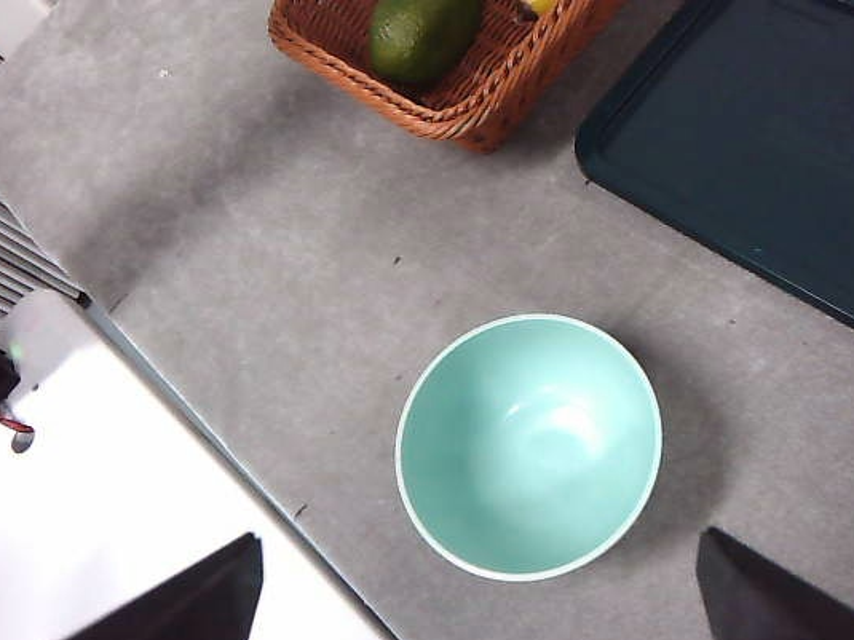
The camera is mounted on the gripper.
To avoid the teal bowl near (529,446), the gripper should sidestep left.
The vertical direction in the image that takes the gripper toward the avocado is up.
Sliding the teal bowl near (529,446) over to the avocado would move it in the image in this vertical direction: up.
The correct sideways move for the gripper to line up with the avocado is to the left.
